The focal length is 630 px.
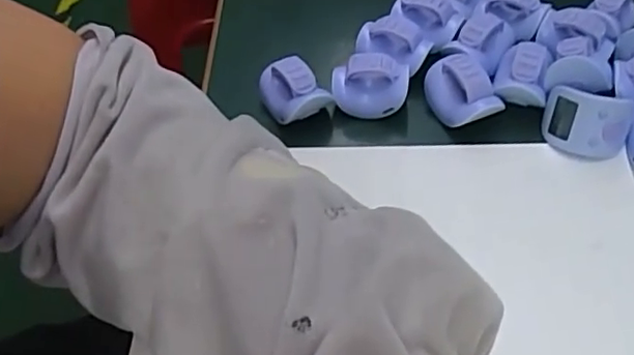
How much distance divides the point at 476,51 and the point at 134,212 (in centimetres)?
21.0

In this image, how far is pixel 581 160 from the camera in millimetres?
322

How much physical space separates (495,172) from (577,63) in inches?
2.64

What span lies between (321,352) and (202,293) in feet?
0.16

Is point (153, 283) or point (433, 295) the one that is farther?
point (153, 283)

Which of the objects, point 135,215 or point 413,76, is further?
point 413,76

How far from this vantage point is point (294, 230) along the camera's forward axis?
0.21 metres

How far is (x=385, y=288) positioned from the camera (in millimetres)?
195

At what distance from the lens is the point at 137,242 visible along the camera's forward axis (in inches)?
8.94

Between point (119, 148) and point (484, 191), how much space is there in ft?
0.64

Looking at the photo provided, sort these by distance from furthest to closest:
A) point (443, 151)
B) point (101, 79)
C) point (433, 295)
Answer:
point (443, 151) > point (101, 79) > point (433, 295)

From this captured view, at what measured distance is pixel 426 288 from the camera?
0.639 ft

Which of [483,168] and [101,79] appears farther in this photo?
[483,168]

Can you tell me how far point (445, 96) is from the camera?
0.34 meters

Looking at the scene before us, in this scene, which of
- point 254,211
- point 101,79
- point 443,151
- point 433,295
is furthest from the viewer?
point 443,151

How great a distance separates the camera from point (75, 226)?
0.23 meters

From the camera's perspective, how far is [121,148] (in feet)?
0.77

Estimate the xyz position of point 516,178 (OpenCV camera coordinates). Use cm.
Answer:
(10.4, 0.1, 33.3)

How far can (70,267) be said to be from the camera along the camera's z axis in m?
0.25

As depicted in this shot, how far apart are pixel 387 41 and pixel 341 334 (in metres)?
0.21

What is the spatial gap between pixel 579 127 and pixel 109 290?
23.2 centimetres

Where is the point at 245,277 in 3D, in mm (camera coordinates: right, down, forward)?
(-24, 33, 206)

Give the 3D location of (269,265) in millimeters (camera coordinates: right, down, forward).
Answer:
(-16, 29, 207)
